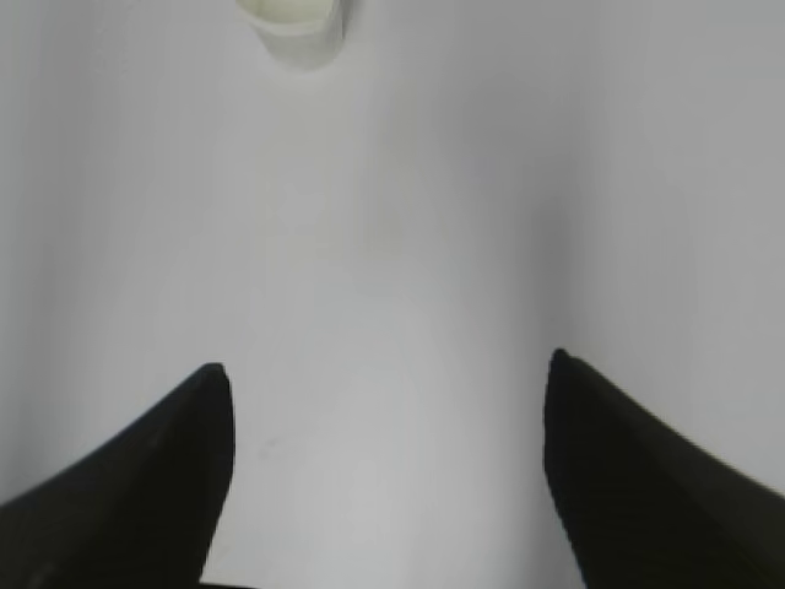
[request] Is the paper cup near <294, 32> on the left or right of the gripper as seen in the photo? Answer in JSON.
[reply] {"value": "left"}
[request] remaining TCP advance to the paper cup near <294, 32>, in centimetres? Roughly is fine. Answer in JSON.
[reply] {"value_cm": 29}
